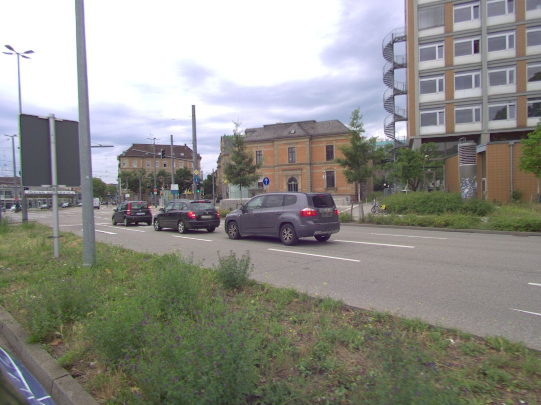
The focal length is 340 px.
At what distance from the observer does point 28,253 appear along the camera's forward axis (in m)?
9.37

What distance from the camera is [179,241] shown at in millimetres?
12296

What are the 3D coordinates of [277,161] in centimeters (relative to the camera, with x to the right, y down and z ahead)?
(119, -660, 5586)

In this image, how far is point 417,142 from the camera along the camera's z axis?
37.7 m

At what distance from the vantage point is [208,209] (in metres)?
15.5

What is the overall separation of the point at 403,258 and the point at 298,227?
121 inches

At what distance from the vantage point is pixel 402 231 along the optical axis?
1580cm

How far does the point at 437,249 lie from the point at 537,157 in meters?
16.3

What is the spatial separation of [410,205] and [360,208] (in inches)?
240

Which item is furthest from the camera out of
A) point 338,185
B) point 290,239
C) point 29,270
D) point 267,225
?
point 338,185

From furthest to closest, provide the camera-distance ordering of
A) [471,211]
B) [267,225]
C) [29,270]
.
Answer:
[471,211], [267,225], [29,270]

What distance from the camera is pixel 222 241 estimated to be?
12357 millimetres

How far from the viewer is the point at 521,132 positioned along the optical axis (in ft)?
112

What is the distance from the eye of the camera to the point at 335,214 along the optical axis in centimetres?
1049

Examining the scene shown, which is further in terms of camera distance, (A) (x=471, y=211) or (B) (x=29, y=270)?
(A) (x=471, y=211)

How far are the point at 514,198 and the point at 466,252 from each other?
67.3 feet

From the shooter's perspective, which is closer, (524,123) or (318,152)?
(524,123)

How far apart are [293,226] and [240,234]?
245 centimetres

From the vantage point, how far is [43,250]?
950 cm

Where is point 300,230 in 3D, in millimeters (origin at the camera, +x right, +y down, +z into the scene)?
(859, 772, 9719)

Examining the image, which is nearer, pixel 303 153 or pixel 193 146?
pixel 193 146

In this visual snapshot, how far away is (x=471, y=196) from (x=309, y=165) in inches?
1381

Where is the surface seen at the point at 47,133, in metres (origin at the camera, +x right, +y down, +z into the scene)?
(-5.20, -1.58, 8.11)
